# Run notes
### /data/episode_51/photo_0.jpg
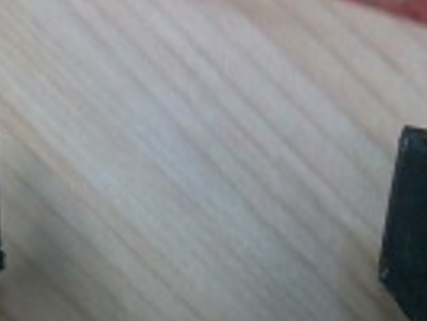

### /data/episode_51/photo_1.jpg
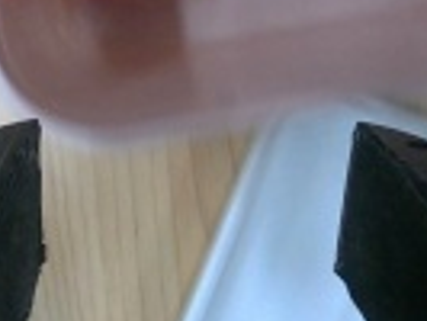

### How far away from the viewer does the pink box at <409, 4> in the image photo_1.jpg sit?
Its depth is about 10.7 inches.

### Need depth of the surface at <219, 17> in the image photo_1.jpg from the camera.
About 10.4 inches.

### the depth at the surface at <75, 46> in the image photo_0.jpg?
Its depth is about 5.1 inches.

